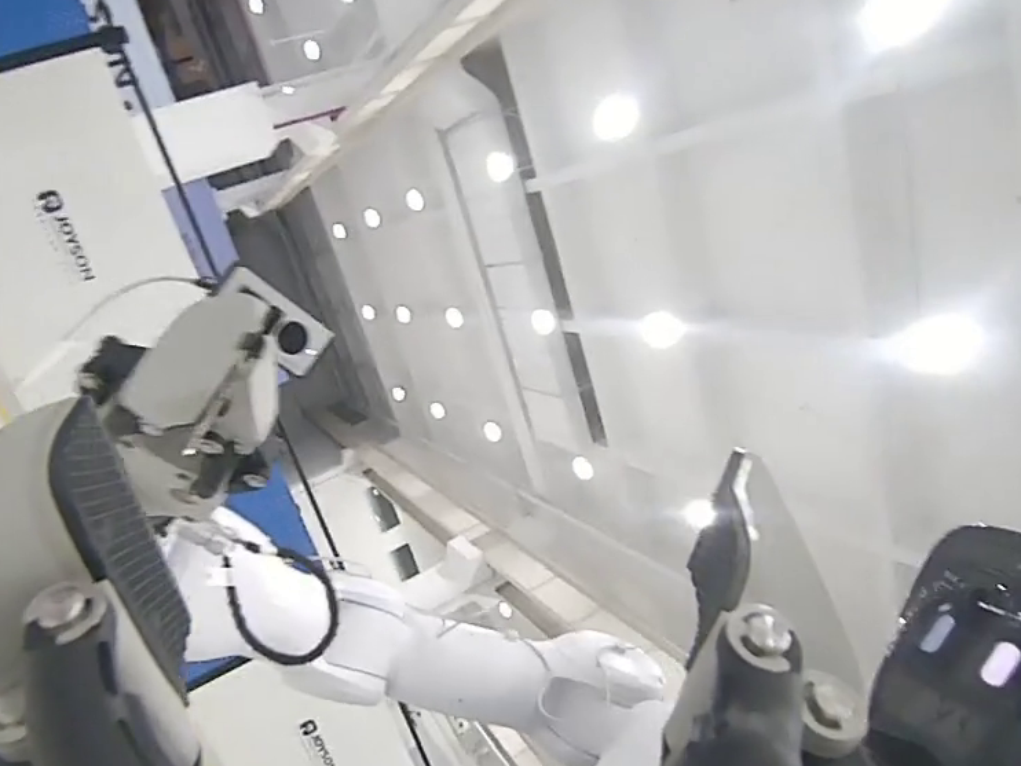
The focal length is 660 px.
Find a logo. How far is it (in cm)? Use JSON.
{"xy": [58, 226], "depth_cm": 274.4}
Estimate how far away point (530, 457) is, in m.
11.92
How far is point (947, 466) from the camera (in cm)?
736.3
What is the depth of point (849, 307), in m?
7.54
